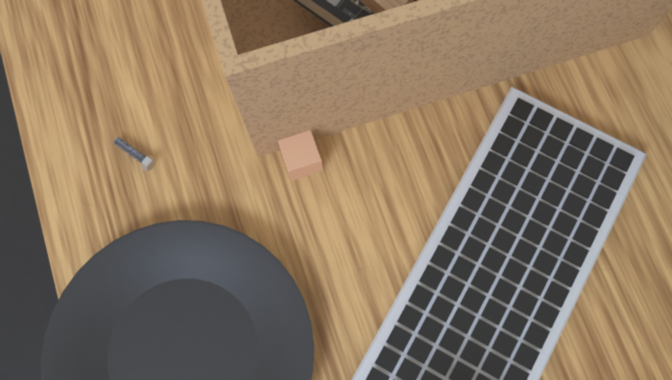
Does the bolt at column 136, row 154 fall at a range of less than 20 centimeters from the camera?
No.
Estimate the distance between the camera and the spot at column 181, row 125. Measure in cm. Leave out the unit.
61.8
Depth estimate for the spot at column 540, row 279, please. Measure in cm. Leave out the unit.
55.8
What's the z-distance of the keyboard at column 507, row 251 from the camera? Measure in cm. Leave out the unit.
56.4
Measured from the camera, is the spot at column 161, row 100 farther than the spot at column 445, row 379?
Yes.
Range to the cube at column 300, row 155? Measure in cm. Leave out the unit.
57.6
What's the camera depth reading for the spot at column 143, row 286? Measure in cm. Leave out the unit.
57.4
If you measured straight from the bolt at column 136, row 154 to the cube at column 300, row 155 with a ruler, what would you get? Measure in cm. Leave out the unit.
14.9
